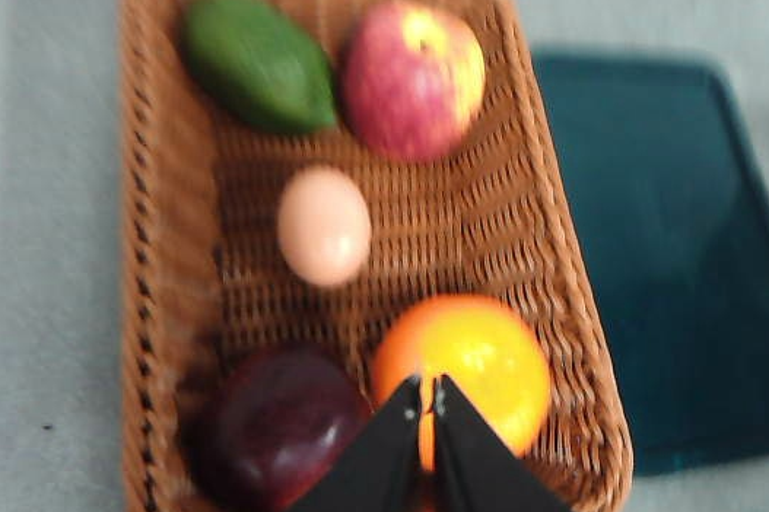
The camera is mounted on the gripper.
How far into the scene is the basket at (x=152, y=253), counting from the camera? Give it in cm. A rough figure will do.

About 26 cm.

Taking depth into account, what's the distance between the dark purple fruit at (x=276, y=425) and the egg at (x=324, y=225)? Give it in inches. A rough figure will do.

About 4 in.

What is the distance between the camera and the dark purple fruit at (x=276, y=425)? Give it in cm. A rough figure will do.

About 24 cm.

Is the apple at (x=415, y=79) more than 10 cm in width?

Nope.

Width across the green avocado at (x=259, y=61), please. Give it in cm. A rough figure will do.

About 5 cm.

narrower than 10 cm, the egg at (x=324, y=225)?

Yep.

